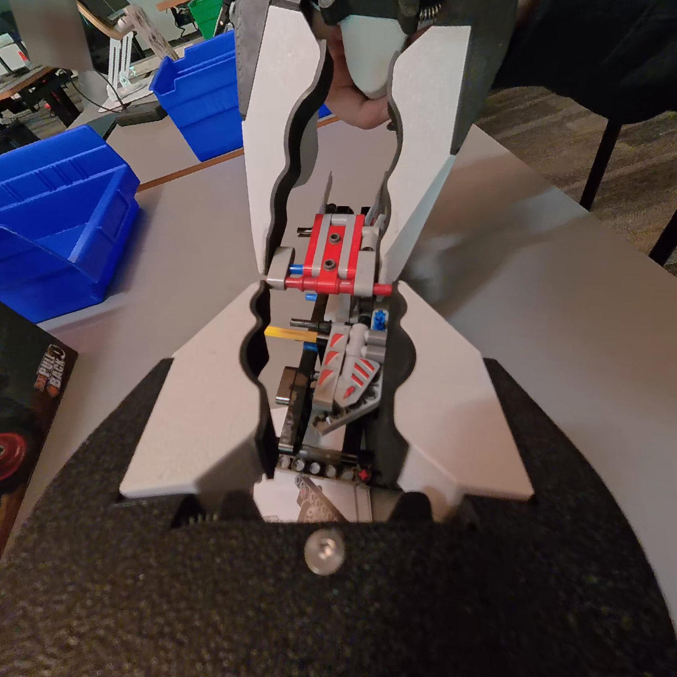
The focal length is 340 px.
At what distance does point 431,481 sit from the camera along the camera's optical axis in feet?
0.224

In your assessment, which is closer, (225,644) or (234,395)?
(225,644)

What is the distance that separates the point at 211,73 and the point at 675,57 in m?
0.439

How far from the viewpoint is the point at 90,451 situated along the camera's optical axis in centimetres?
6.8

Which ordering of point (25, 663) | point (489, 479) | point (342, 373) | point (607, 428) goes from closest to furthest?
point (25, 663), point (489, 479), point (342, 373), point (607, 428)

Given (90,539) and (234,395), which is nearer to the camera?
(90,539)

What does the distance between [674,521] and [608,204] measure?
1518 mm

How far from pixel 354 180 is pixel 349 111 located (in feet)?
0.607

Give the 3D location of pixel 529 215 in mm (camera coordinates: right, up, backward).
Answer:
(149, 98, -263)

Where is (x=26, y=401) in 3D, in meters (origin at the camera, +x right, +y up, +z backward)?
(-0.223, -0.044, -0.234)

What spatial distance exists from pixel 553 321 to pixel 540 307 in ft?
0.040

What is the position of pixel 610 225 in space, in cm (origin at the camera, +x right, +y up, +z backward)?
(95.4, 40.7, -119.6)

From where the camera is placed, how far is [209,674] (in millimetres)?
41

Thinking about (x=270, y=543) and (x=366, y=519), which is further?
(x=366, y=519)

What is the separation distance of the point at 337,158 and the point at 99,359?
1.084 feet

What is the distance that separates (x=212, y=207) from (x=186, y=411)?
1.247 ft

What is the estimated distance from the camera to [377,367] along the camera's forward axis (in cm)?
13.9

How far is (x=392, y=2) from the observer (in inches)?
4.62

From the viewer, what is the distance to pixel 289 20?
0.393ft

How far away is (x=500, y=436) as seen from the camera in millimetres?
75

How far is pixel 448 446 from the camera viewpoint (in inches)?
2.84

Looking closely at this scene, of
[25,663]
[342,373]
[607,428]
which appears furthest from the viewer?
[607,428]

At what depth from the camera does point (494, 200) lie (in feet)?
0.929
